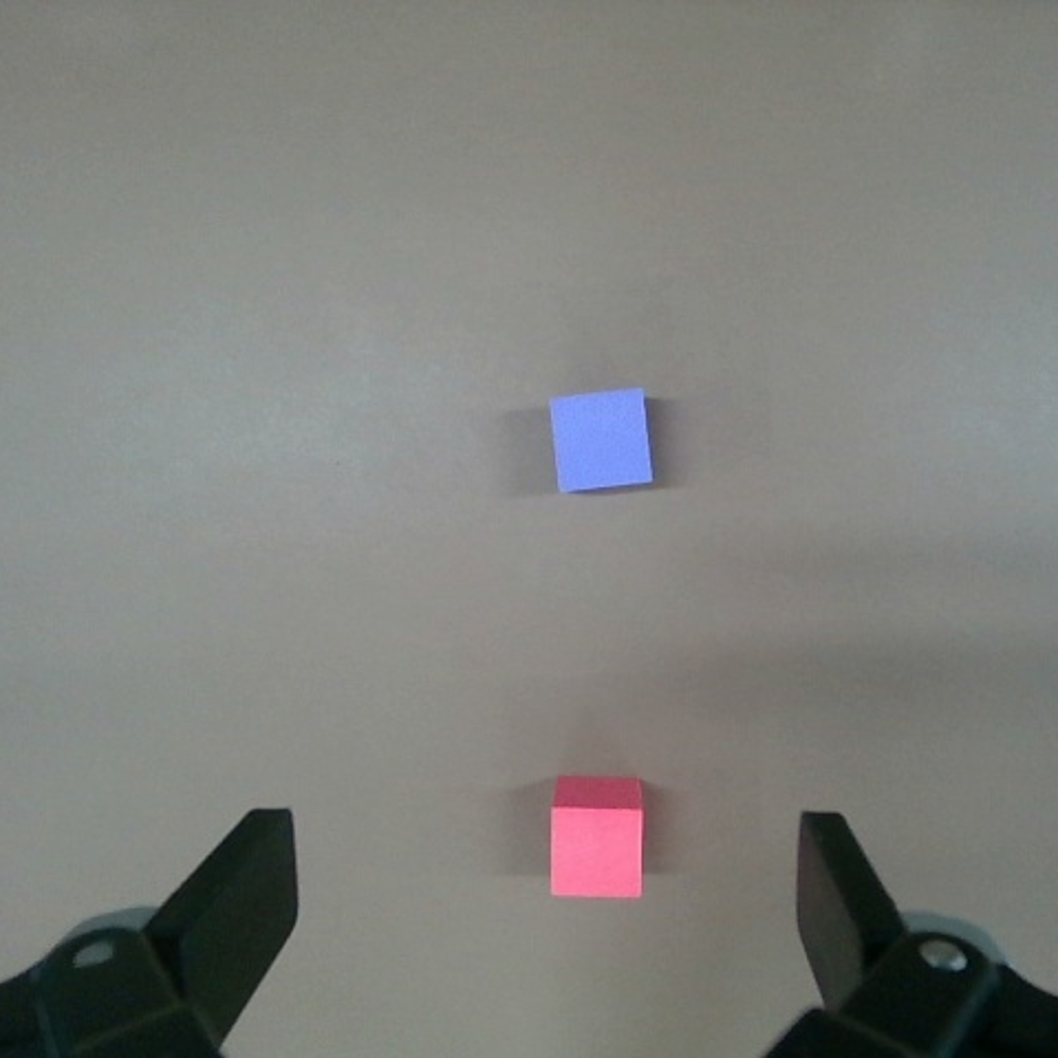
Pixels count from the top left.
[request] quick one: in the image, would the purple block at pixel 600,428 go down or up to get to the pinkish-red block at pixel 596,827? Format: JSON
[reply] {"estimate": "down"}
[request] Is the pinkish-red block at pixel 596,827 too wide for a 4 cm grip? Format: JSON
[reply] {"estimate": true}
